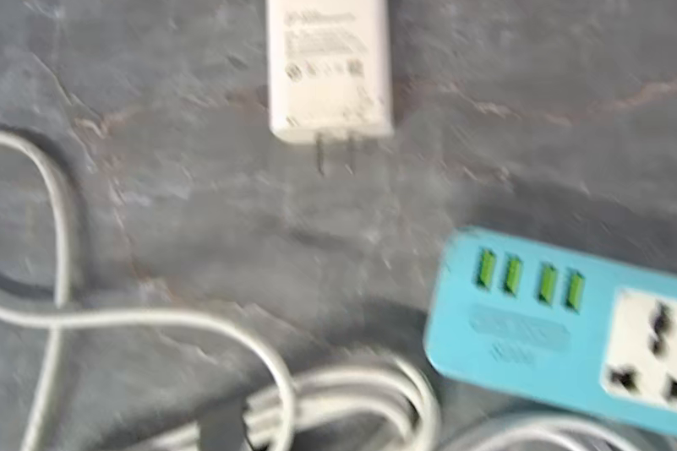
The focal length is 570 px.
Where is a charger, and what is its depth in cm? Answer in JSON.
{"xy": [325, 3], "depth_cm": 21.9}
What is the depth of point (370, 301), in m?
0.23
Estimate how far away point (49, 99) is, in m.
0.24
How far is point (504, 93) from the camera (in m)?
0.24
